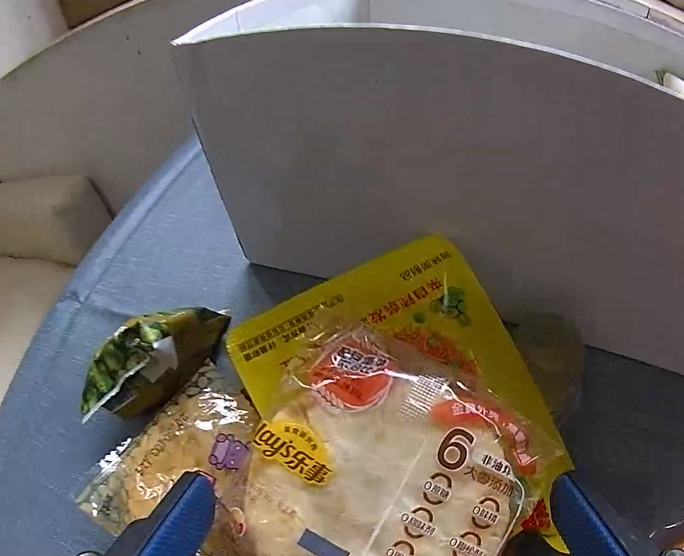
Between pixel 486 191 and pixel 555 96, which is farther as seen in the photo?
pixel 486 191

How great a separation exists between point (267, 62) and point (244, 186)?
6.0 centimetres

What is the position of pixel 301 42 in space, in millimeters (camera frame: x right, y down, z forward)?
(-13, -71, 106)

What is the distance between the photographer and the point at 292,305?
0.447ft

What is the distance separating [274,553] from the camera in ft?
0.282

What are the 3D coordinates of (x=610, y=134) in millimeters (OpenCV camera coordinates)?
(71, -44, 88)

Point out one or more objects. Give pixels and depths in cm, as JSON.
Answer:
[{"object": "white box", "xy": [518, 188], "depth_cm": 11.6}, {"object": "green packet", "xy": [144, 359], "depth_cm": 13.7}, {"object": "yellow pouch", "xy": [361, 313], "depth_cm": 13.3}]

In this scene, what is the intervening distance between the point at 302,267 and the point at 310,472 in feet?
0.370

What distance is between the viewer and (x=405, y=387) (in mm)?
103

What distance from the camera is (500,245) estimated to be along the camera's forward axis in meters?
0.137

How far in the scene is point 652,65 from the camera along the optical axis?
193 mm

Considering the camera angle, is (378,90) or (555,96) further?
(378,90)

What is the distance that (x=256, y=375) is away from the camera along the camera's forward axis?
0.126 meters

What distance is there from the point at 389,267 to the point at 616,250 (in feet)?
0.264

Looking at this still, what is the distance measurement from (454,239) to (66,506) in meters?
0.204

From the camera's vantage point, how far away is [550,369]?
0.126 metres

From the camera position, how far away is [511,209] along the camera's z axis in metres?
0.123

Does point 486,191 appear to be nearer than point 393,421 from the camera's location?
No
